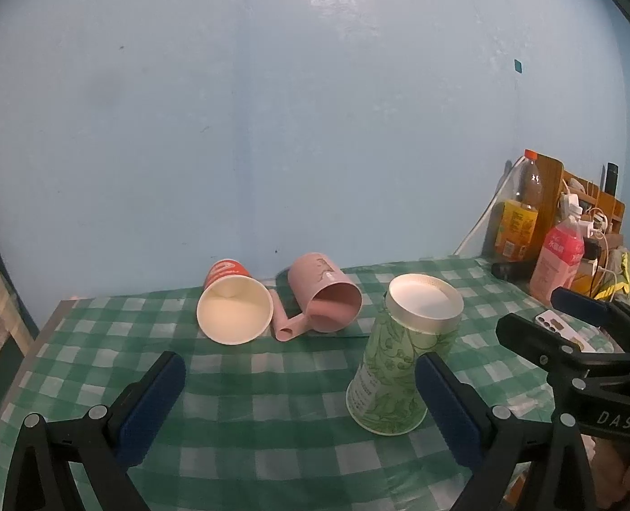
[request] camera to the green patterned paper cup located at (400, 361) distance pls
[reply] About 18.3 centimetres
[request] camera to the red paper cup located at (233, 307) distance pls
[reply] About 36.4 centimetres
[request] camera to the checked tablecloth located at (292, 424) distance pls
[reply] About 22.2 centimetres
